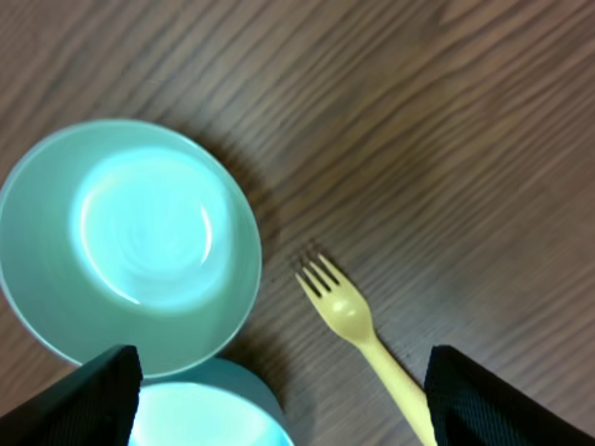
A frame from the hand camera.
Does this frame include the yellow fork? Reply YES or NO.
YES.
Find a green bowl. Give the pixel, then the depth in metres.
(127, 243), 0.218m
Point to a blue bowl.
(208, 419)
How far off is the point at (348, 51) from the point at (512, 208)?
0.122m.
